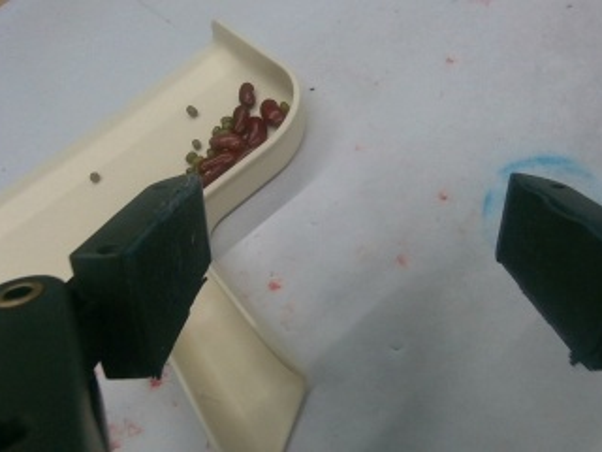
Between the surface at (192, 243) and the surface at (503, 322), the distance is 3.7 in.
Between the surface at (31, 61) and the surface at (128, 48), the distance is 2.8 in.
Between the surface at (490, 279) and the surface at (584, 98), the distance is 3.4 in.
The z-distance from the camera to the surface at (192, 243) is 3.9 in.
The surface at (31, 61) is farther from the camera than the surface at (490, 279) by 5.7 in.
